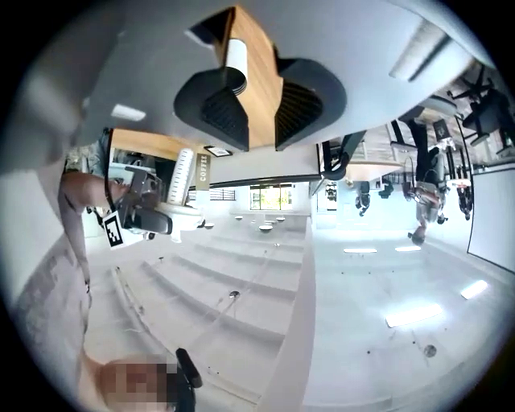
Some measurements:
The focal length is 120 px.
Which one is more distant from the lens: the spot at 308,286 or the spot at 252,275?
The spot at 252,275.

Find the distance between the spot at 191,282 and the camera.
3.29 meters.

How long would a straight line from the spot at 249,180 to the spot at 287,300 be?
3.31 meters.

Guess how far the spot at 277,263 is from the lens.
4.51 meters.

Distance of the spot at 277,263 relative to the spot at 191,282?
3.18 meters.

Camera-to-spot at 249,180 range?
0.95 meters.

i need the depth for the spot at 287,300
2.71 meters.

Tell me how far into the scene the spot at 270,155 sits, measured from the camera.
0.86 meters.

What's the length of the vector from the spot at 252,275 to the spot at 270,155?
4.15 meters.

